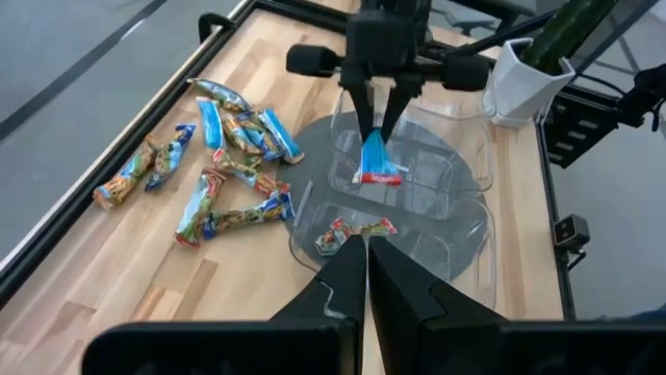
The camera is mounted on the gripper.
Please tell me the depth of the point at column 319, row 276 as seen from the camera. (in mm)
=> Roughly 77 mm
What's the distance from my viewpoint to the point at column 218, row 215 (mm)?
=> Roughly 461 mm
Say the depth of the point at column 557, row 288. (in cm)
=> Roughly 52.5 cm
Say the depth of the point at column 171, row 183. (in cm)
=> Roughly 47.9 cm
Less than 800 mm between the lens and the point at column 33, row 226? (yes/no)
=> Yes
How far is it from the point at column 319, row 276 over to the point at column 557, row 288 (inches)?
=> Roughly 23.0 in
